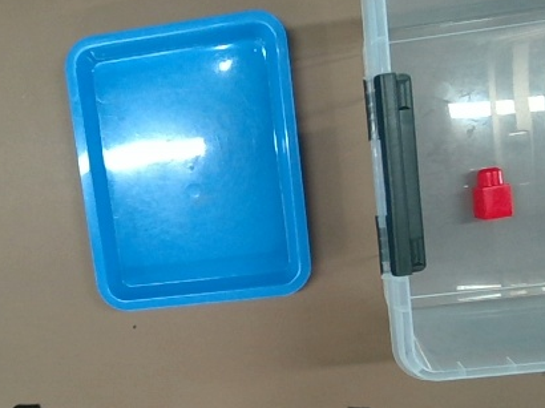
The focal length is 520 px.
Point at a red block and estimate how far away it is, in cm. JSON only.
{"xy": [492, 192], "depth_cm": 57.8}
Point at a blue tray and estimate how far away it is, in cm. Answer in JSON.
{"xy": [185, 117], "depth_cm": 63.0}
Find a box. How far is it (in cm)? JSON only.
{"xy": [485, 79], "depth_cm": 59.4}
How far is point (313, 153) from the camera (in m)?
0.623
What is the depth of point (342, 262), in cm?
63.6
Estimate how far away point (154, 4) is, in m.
0.618
